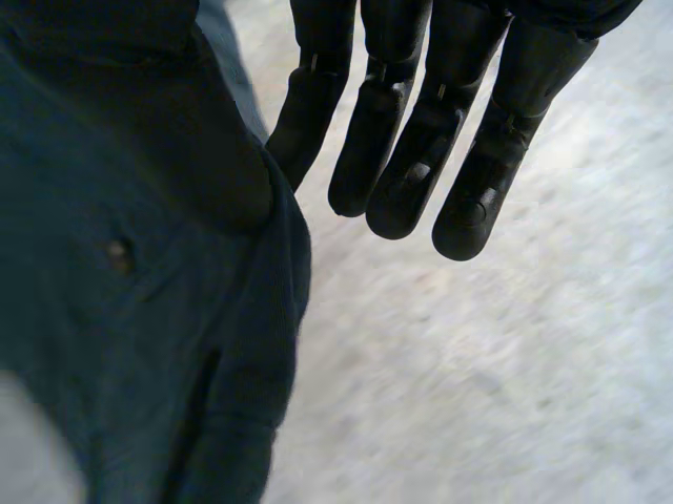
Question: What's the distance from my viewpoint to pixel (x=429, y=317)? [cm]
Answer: Approximately 58.5 cm.

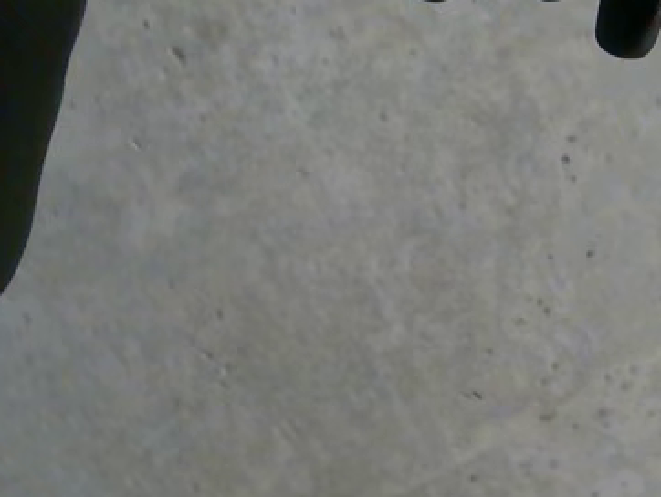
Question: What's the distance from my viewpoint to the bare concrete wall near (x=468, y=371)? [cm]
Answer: Approximately 71.5 cm.

